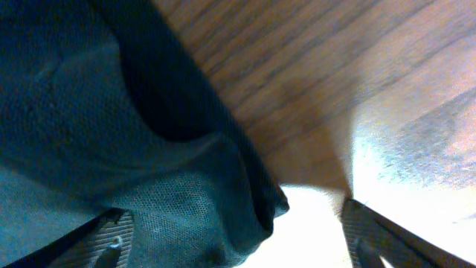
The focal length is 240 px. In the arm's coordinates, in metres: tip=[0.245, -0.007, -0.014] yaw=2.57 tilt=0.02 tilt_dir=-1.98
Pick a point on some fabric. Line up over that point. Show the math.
Fabric: pixel (123, 138)
Spot straight below the gripper: (235, 221)
Offset right in the image ~ -0.034 m
Offset up in the image ~ 0.039 m
Image right, in the arm's axes = (cos(yaw), sin(yaw)) = (cos(2.57), sin(2.57)) = (-0.841, 0.541)
Image up, in the arm's axes = (-sin(yaw), cos(yaw)) = (-0.541, -0.841)
Move = offset right * image right + offset up * image up = -0.034 * (-0.841, 0.541) + 0.039 * (-0.541, -0.841) = (0.007, -0.051) m
New position = tip + move = (0.245, -0.007) + (0.007, -0.051) = (0.252, -0.058) m
Length of the move = sqrt(0.007**2 + (-0.051)**2) = 0.051 m
Lined up already (within 0.02 m)? 0.051 >= 0.02, so no
